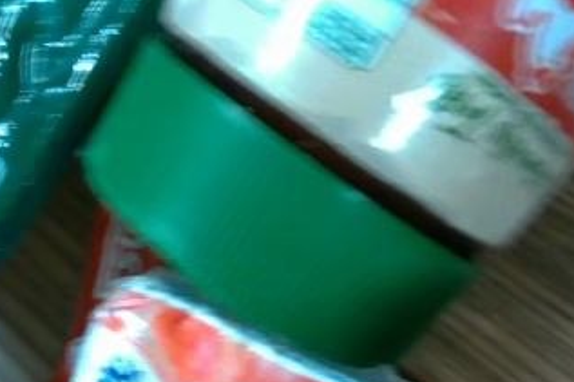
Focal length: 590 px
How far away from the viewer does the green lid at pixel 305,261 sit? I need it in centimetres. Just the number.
7.6
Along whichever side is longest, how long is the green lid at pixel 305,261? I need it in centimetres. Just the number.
6.0
